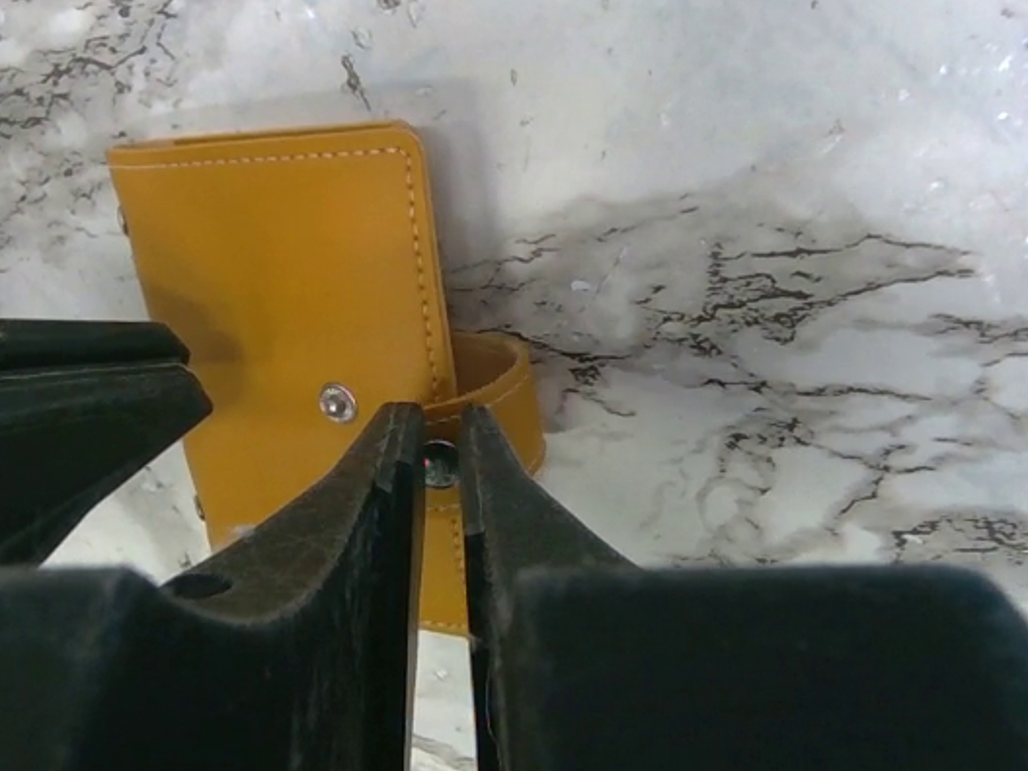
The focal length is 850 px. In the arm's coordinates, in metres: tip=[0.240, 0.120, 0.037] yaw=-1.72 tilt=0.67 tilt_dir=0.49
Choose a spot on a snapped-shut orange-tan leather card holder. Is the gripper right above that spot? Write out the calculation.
Snapped-shut orange-tan leather card holder: at (279, 217)
Where the gripper would land: (488, 380)
Offset right in the image ≈ -0.038 m
Offset up in the image ≈ 0.032 m
Image right, in the arm's axes = (cos(yaw), sin(yaw)) = (cos(-1.72), sin(-1.72)) = (-0.149, -0.989)
Image up, in the arm's axes = (-sin(yaw), cos(yaw)) = (0.989, -0.149)
Move = offset right × image right + offset up × image up = -0.038 × (-0.149, -0.989) + 0.032 × (0.989, -0.149) = (0.037, 0.033) m
New position = tip + move = (0.240, 0.120) + (0.037, 0.033) = (0.277, 0.153) m
Distance to move = √(0.037² + 0.033²) = 0.050 m
Lined up (within 0.02 m)? 0.050 ≥ 0.02, so no
